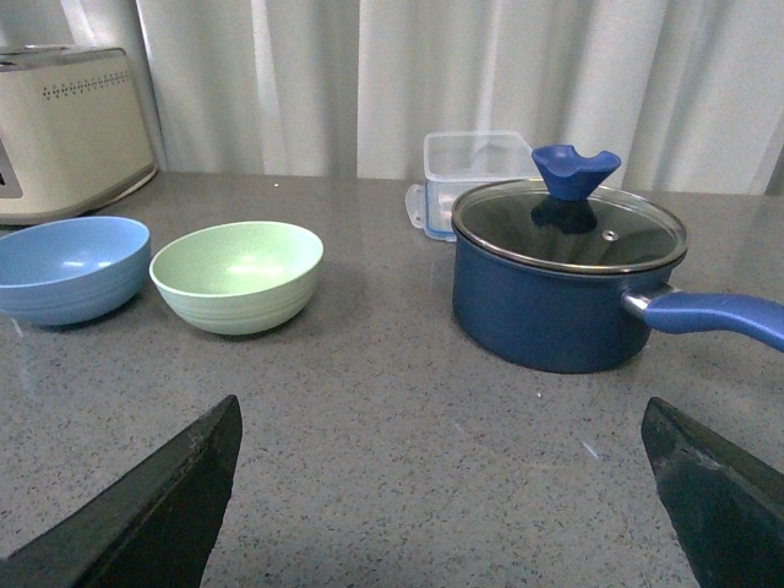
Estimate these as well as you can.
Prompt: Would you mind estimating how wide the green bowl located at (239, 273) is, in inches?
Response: around 4.8 in

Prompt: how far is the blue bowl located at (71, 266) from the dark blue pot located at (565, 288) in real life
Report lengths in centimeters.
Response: around 42.5 cm

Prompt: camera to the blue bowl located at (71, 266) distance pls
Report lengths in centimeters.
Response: around 44.2 cm

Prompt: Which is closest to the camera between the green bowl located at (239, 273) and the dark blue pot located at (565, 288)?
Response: the dark blue pot

